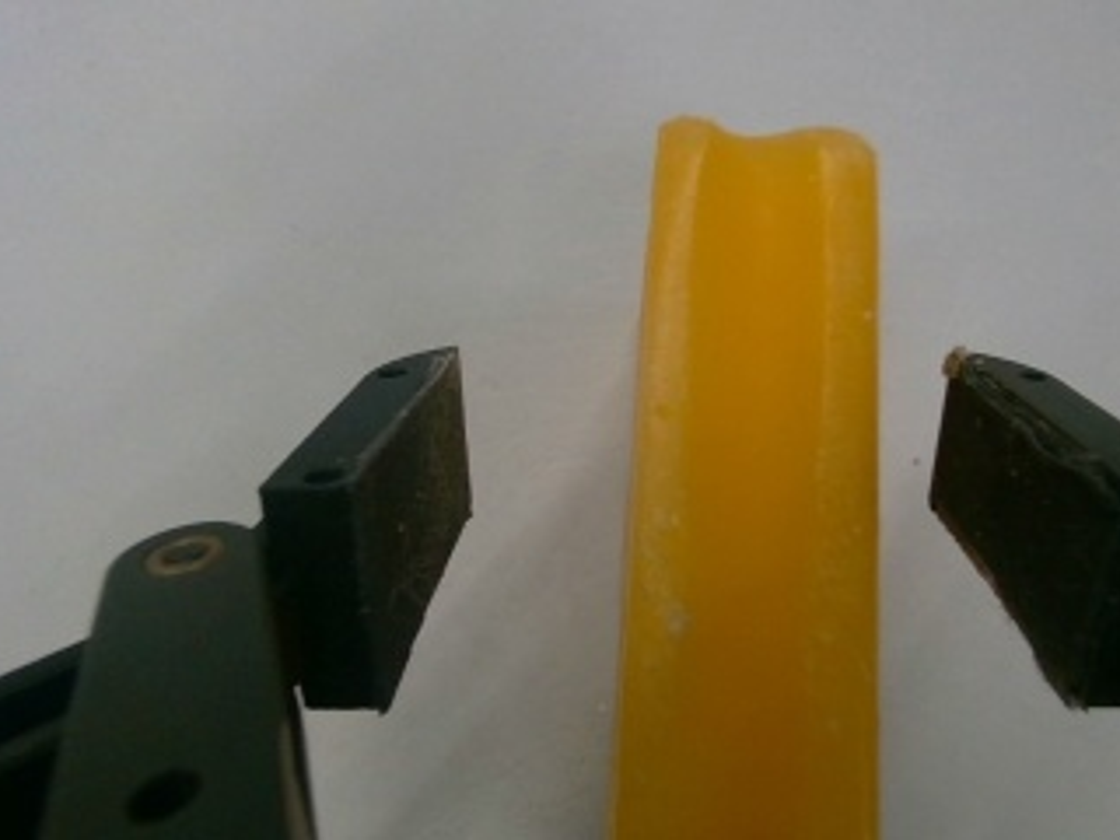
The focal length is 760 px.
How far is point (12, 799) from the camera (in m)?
0.061
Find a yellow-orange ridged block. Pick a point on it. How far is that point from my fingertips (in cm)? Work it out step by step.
Where the fingertips would meet: pixel (688, 387), depth: about 10.8 cm
Yellow-orange ridged block: pixel (750, 596), depth: about 8.4 cm
Ahead = object depth - fingertip depth = 8.4 - 10.8 = -2.4 cm
Right of the fingertips: about 0.6 cm
Down from the fingertips: about 2.4 cm
Distance = sqrt(ahead^2 + right^2 + down^2) = sqrt((-2.4)^2 + 0.6^2 + 2.4^2) = 3.4 cm
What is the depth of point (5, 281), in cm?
15.9
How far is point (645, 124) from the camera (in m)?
0.170
